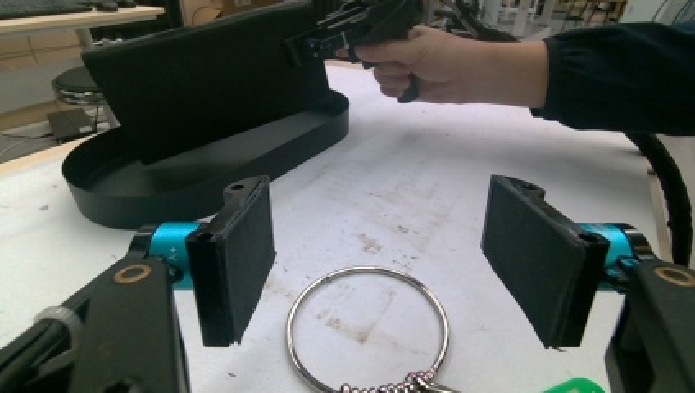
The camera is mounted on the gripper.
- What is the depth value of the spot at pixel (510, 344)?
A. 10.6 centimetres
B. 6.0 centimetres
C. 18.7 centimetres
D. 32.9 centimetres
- C.
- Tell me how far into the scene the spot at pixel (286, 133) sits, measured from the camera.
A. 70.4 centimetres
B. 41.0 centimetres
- B.
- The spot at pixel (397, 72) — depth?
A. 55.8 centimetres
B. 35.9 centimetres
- B.
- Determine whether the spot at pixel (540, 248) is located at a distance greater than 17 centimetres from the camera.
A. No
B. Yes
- A.
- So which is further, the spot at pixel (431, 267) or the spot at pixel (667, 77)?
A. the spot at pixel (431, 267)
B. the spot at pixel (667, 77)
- B.
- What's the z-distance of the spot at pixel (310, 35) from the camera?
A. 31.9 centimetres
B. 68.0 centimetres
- A.
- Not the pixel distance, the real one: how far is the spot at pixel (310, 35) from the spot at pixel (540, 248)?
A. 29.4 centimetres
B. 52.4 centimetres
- A.
